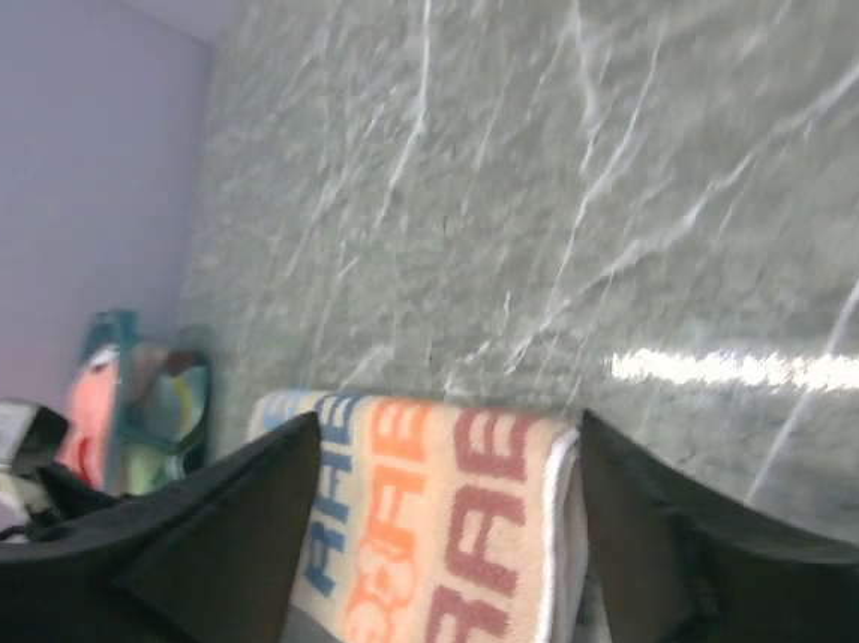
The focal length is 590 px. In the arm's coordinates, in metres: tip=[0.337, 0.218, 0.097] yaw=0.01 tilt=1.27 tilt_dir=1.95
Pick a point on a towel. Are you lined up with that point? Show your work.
Towel: pixel (426, 570)
Where the gripper would land, going straight down: (644, 446)
Offset right in the image: about -0.097 m
Offset up in the image: about -0.048 m
Image right, in the arm's axes = (cos(yaw), sin(yaw)) = (cos(0.01), sin(0.01)) = (1.000, 0.010)
Image up, in the arm's axes = (-sin(yaw), cos(yaw)) = (-0.010, 1.000)
Move = offset right * image right + offset up * image up = -0.097 * (1.000, 0.010) + (-0.048) * (-0.010, 1.000) = (-0.097, -0.049) m
Target = tip + move = (0.337, 0.218) + (-0.097, -0.049) = (0.240, 0.169) m
Length of the move = sqrt((-0.097)^2 + (-0.049)^2) = 0.109 m
Lined up (within 0.02 m)? 0.109 >= 0.02, so no
